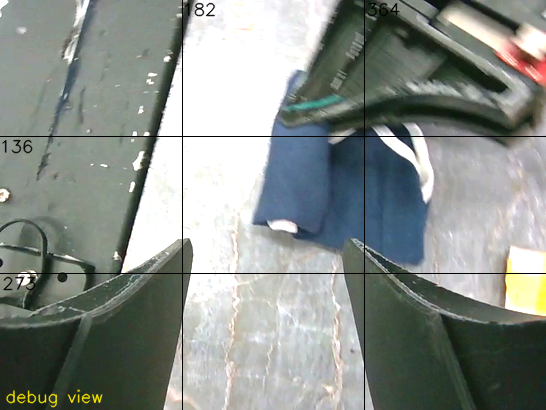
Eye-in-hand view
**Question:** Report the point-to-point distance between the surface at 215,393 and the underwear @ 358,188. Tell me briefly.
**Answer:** Straight-line distance, the surface at 215,393 to the underwear @ 358,188: 0.162 metres.

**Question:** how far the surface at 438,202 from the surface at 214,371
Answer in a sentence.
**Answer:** The Euclidean distance from the surface at 438,202 to the surface at 214,371 measures 0.188 metres.

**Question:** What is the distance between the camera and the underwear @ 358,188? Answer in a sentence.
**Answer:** Looking through the camera, the underwear @ 358,188 is about 0.218 metres away.

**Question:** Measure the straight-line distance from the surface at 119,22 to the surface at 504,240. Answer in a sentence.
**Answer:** Taking depth into account, the surface at 119,22 and the surface at 504,240 are 0.305 metres apart.

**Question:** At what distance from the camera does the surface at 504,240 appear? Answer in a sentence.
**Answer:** From where the picture was taken, the surface at 504,240 is about 0.230 metres away.

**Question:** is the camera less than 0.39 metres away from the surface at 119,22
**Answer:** Yes.

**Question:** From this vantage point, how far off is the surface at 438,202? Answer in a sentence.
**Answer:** The surface at 438,202 sits 0.229 metres from the camera.

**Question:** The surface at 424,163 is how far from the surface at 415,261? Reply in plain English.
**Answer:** Straight-line distance, the surface at 415,261 to the surface at 424,163: 0.066 metres.

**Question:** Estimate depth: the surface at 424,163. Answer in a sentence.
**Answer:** The distance between the lens and the surface at 424,163 is 0.223 metres.

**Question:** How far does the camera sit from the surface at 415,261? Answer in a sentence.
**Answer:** From the viewpoint of this photo, the surface at 415,261 is 0.214 metres away.

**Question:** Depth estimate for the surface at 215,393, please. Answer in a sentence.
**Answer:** Seen from the camera, the surface at 215,393 lies at a depth of 0.214 metres.

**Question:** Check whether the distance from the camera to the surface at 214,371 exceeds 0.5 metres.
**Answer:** No.

